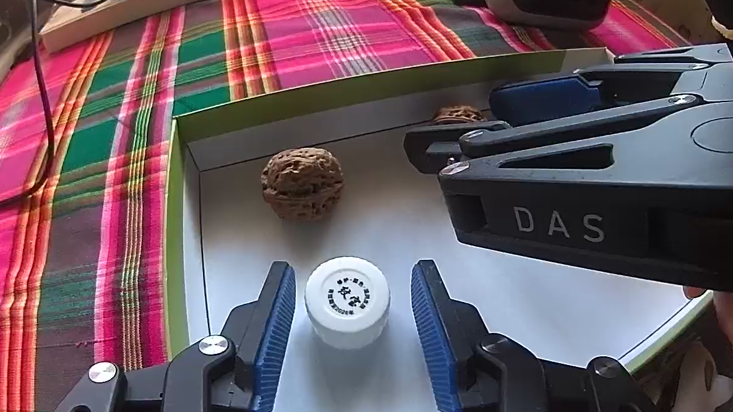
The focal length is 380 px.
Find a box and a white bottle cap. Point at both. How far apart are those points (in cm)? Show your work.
Box: at (506, 311), depth ~ 12.6 cm
White bottle cap: at (348, 292), depth ~ 11.3 cm
Difference in the image plane ~ 6.0 cm
Depth difference = 12.6 - 11.3 = 1.3 cm
Straight-line distance = sqrt(difference in the image plane**2 + depth difference**2) = sqrt(6.0**2 + 1.3**2) = 6.1 cm
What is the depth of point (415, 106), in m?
0.18
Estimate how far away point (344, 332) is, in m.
0.10
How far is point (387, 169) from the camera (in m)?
0.17
